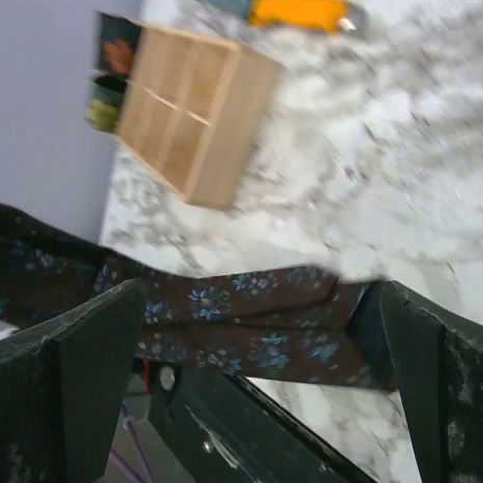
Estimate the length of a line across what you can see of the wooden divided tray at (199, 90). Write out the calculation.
Real size ≈ 15.7 cm
Edge pixels: (175, 191), (214, 37)
Apparent size = √((214 − 175)² + (191 − 37)²) = 159 px
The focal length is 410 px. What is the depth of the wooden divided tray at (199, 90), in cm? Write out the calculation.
Depth = focal length × real size ÷ apparent size = 410 × 15.7 ÷ 159 = 40.5 cm
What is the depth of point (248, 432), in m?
0.382
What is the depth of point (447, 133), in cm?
26.7
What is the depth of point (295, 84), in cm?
38.2
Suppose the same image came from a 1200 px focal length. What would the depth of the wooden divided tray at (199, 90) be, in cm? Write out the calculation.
Depth = focal length × real size ÷ apparent size = 1200 × 15.7 ÷ 159 = 118.5 cm
